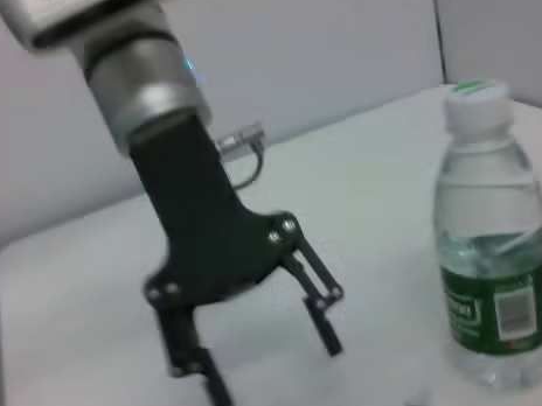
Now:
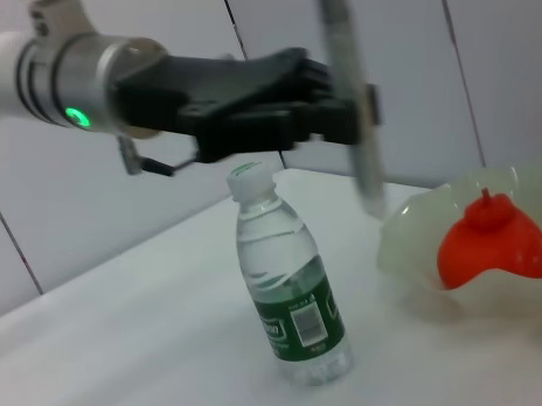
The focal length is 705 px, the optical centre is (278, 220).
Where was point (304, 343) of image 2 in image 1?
[502, 336]
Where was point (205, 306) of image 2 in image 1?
[344, 242]
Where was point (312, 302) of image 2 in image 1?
[527, 286]
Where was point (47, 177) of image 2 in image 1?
hidden
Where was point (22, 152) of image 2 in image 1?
hidden
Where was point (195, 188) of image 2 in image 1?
[337, 93]
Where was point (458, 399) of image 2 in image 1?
out of view
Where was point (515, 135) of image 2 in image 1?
out of view
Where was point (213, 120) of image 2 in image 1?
moved
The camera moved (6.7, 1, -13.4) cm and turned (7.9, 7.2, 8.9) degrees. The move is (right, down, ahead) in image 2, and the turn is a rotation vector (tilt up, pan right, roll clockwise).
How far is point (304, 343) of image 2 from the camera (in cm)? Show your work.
Same point in image 1: (502, 336)
Lens distortion: small
Corrected for the turn = (502, 336) rotated by (-7.9, -7.2, -8.9) degrees = (435, 403)
Parallax in x = 435 - 304 = 131 px
Pixels from centre = 435 - 278 = 157 px
Depth = (focal length × move right - pixels from centre × move ahead) / parallax = (705 × 6.7 - 157 × (-13.4)) / 131 = (4723.5 - (-2103.8)) / 131 = 6827.3 / 131 = 52.1 cm
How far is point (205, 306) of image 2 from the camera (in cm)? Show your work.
Same point in image 1: (344, 242)
Lens distortion: small
Corrected for the turn = (344, 242) rotated by (-7.9, -7.2, -8.9) degrees = (266, 336)
Parallax in x = 266 - 205 = 61 px
Pixels from centre = 266 - 278 = -12 px
Depth = (focal length × move right - pixels from centre × move ahead) / parallax = (705 × 6.7 - (-12) × (-13.4)) / 61 = (4723.5 - 160.8) / 61 = 4562.7 / 61 = 74.8 cm
